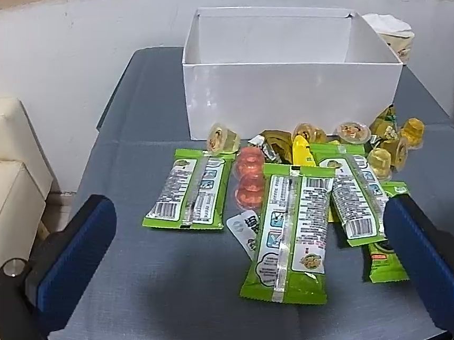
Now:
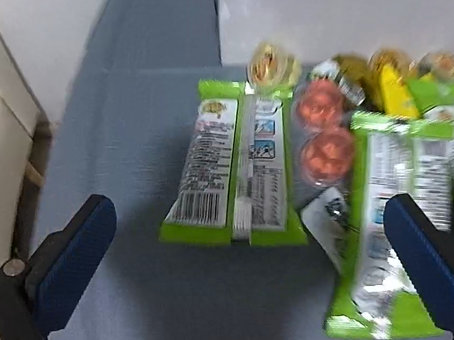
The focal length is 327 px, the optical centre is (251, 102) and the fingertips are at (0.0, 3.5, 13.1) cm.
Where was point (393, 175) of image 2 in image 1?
[284, 198]
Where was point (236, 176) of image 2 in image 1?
[188, 197]
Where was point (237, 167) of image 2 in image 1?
[189, 192]
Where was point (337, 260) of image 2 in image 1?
[249, 250]
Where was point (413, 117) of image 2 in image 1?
[309, 166]
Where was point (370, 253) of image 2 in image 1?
[267, 244]
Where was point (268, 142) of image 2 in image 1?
[210, 180]
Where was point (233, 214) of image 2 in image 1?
[183, 215]
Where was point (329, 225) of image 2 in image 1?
[246, 231]
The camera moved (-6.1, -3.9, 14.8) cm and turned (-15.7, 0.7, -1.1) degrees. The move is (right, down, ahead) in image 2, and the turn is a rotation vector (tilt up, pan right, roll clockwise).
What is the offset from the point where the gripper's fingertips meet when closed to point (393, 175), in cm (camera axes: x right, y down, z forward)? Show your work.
In image 1: (284, 198)
Lens distortion: too large to triangulate
Estimated depth ≈ 19.2 cm
Right of the camera ≈ 9.1 cm
Down from the camera ≈ 4.7 cm
Offset = (right, down, depth) − fingertips = (9.1, 4.7, 19.2) − (0.0, 3.5, 13.1) = (9.1, 1.2, 6.1) cm
Between the fingers? no
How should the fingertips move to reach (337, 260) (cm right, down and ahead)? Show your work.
In image 1: (249, 250)
Lens distortion: large, but it mostly cancels out here
With the camera's turn undone = (249, 250) rotated by (15.7, -0.7, 1.1) degrees = (243, 152)
Shift in y = 152 − 260 = -108 px
Pixels from centre = 152 − 102 = 50 px
Depth = (focal length × move down − pixels from centre × move ahead) / shift = (327 × (-3.9) − 50 × 14.8) / (-108) = (-1275.3 − 740) / (-108) = -2015.3 / (-108) = 18.7 cm
Right of the camera ≈ 5.5 cm
Down from the camera ≈ 10.1 cm
Offset = (right, down, depth) − fingertips = (5.5, 10.1, 18.7) − (0.0, 3.5, 13.1) = (5.5, 6.6, 5.6) cm
Between the fingers? no
